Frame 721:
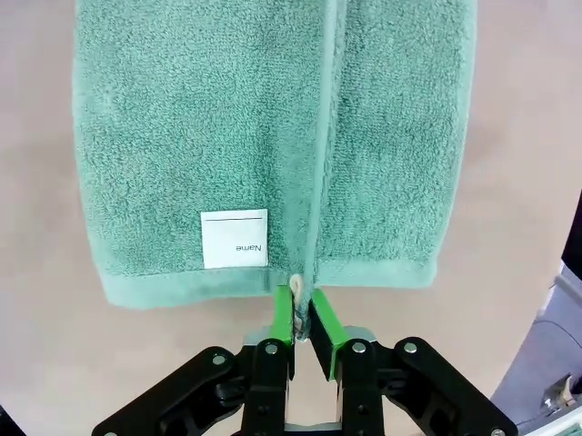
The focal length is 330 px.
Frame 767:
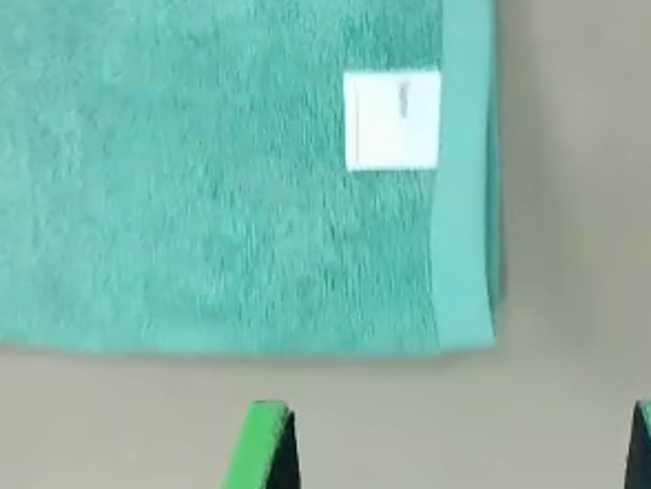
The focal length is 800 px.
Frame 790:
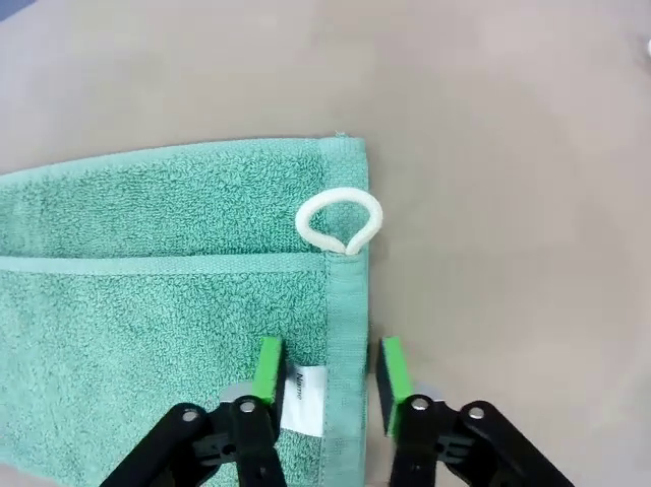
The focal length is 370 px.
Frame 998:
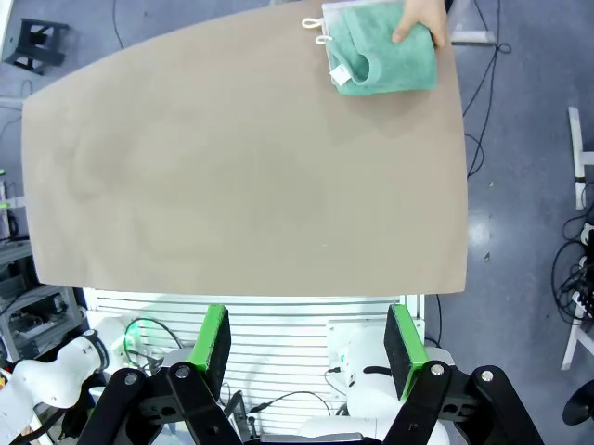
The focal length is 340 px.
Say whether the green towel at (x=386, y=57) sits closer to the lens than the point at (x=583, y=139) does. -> yes
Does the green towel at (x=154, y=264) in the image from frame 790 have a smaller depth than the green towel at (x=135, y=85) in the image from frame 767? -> yes
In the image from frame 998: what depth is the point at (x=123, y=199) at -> 72.1 cm
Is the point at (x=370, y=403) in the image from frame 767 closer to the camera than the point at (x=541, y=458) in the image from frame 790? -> no
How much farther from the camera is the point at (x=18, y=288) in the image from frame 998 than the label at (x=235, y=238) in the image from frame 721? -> 153.1 cm
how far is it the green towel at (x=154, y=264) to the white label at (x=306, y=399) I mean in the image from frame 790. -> 8.9 cm
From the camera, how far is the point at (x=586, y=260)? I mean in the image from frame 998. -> 123.3 cm
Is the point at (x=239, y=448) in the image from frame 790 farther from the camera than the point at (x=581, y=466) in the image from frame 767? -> no
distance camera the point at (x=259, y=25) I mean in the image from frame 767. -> 27.6 cm
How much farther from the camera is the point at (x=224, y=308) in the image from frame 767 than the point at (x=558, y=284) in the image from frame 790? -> 14.3 cm
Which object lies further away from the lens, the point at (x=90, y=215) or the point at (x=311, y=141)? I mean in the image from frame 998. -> the point at (x=90, y=215)
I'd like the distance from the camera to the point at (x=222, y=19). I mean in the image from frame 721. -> 12.2 cm
